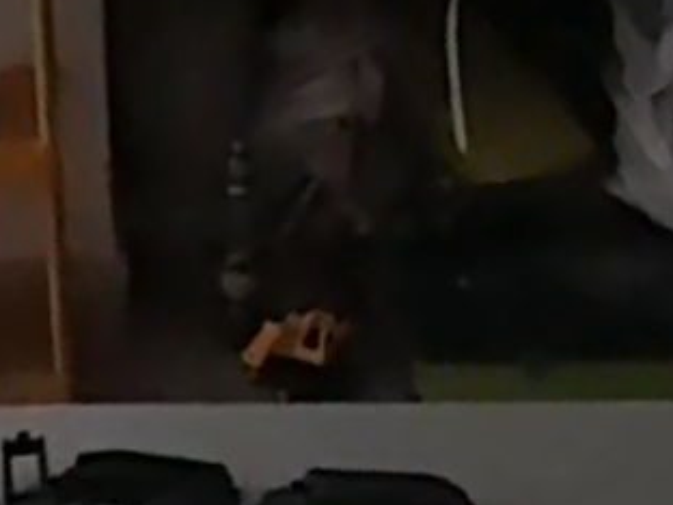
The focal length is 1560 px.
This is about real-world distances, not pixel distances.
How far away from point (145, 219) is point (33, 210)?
0.351 meters

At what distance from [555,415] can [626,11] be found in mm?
1142

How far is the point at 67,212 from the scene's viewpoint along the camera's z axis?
6.197 feet

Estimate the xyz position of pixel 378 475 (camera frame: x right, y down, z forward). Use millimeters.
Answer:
(18, 96, 671)

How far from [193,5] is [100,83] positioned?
143mm

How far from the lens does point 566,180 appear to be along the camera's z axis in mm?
1832

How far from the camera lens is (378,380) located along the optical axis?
76.62 inches

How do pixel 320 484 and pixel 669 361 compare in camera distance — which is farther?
pixel 669 361

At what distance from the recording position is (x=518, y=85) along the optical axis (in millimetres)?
1796

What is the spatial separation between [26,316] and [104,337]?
28.1 centimetres

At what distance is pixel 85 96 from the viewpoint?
1855mm

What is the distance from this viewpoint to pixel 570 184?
6.022 feet

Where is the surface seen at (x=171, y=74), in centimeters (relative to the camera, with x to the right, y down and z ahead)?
(-19.3, -20.8, 187.4)

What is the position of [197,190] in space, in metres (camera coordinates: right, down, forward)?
(-0.170, -0.075, 1.947)

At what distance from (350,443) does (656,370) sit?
3.888 feet

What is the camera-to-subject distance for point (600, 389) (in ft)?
5.987

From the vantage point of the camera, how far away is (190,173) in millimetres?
1939

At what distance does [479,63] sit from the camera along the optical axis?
5.858ft

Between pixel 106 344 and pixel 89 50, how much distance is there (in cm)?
37.4
